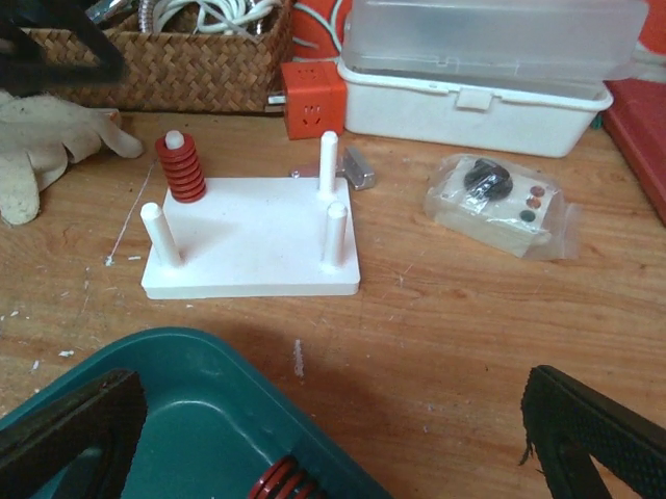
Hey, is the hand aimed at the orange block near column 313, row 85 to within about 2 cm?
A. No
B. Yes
A. No
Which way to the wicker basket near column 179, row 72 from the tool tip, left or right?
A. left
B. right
A. left
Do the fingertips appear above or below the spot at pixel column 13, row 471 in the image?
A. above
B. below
A. above
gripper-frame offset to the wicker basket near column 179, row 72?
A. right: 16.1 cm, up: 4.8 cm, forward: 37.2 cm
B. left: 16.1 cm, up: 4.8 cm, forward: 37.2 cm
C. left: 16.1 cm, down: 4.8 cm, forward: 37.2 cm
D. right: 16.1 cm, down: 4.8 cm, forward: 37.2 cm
B. left: 16.1 cm, up: 4.8 cm, forward: 37.2 cm
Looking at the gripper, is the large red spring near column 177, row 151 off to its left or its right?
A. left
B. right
A. left
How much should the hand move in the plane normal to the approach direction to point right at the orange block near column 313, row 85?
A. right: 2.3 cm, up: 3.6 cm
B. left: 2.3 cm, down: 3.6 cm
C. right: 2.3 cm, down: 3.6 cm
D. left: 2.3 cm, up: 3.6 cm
D. left: 2.3 cm, up: 3.6 cm
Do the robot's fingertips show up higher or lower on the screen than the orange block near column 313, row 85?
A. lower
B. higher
A. lower
